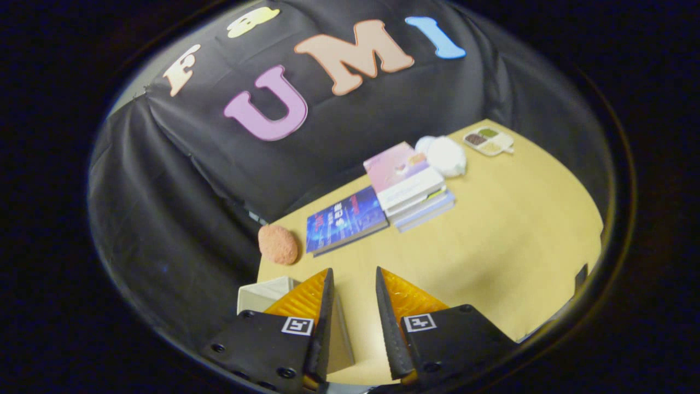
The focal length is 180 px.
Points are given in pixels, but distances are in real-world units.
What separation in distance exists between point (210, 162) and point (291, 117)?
0.46 m

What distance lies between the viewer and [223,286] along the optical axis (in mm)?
508

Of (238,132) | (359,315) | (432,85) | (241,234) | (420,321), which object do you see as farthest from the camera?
(241,234)

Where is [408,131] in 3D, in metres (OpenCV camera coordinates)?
(0.212, -0.326, 0.621)

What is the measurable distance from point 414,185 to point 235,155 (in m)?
0.71

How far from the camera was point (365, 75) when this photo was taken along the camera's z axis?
44.4cm

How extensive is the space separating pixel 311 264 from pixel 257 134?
1.904 ft

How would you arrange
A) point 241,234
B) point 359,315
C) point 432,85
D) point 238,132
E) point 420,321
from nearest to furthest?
point 420,321, point 359,315, point 432,85, point 238,132, point 241,234

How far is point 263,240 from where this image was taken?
0.54 m

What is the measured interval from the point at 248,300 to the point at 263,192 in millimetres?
588

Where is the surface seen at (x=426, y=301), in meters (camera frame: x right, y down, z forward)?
(0.044, 0.067, 0.087)

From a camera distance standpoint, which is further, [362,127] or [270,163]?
[270,163]

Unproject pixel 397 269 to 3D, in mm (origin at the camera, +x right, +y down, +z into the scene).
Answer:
(100, 172, 377)

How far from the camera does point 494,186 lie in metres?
0.38

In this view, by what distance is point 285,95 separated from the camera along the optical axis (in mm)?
475

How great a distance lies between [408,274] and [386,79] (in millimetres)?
670

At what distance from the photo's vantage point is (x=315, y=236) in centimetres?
53.5

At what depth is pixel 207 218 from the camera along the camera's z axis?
1.913ft

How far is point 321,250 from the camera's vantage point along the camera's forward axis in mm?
509

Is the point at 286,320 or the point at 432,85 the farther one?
the point at 432,85

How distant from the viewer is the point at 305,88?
0.47m

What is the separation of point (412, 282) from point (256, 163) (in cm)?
74.8

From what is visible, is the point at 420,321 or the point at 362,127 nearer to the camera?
the point at 420,321
